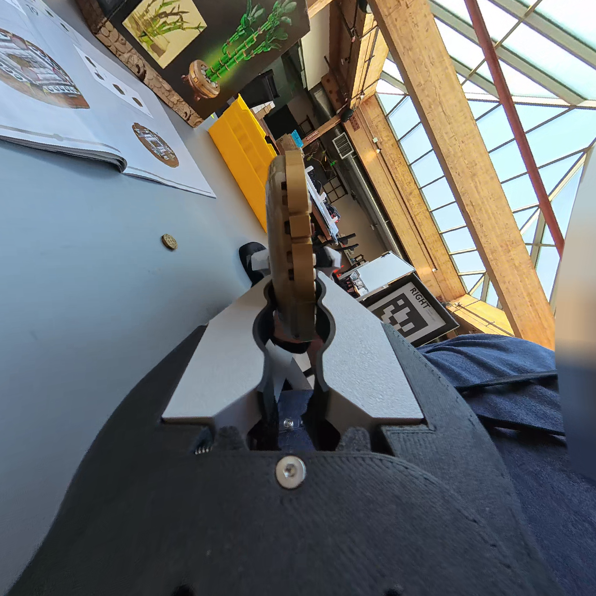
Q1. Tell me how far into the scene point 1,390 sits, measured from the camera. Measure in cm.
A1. 9.6 cm.

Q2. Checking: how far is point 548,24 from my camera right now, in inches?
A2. 157.1 in.

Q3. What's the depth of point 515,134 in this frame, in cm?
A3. 374.4 cm.

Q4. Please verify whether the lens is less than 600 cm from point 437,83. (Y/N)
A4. Y.

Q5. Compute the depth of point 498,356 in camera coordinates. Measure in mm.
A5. 300 mm.

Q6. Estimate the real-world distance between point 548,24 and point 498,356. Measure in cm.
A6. 688.8 cm.

